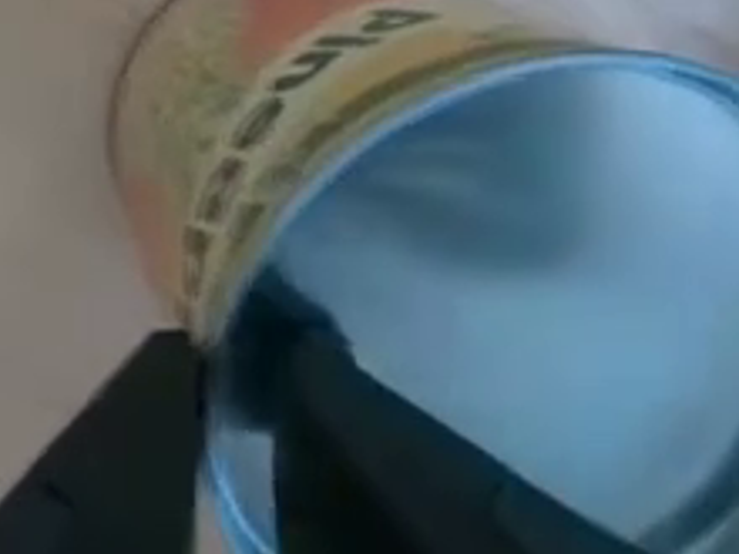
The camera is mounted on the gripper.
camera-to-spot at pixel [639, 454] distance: 5.3 inches.
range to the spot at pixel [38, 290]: 7.5 inches.
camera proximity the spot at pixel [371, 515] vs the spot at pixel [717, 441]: The spot at pixel [371, 515].
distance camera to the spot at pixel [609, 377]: 5.2 inches.
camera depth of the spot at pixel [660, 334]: 5.3 inches.
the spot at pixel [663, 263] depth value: 5.2 inches.
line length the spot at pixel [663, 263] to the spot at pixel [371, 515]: 2.5 inches.
